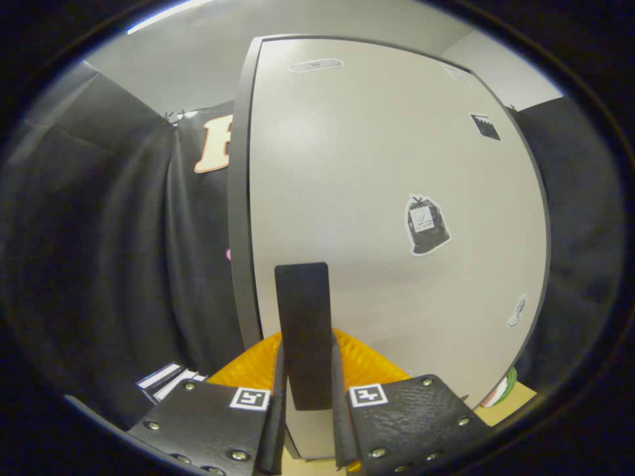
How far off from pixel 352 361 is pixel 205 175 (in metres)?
0.799

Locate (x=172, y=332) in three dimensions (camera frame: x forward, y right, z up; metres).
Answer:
(0.599, -0.539, -0.397)

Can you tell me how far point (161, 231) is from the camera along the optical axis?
650mm

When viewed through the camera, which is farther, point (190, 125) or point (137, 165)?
point (190, 125)

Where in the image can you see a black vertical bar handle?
(303,318)

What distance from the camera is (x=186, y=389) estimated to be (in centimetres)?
5.5

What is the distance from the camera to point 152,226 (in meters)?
0.614

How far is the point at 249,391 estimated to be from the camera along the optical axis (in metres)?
0.063

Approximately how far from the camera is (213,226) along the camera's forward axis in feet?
2.200

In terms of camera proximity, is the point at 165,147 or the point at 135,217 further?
the point at 165,147

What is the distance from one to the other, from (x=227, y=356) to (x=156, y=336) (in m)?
0.280

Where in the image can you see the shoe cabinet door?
[383,165]

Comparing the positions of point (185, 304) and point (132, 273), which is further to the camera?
point (185, 304)

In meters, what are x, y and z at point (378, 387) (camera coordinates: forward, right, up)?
(0.067, 0.026, -0.071)

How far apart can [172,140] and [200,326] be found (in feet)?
2.904

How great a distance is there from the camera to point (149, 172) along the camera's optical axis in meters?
0.595

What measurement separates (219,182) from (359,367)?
759mm

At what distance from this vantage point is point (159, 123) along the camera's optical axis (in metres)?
0.598

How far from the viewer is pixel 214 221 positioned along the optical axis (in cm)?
67.2

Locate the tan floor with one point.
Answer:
[512, 404]
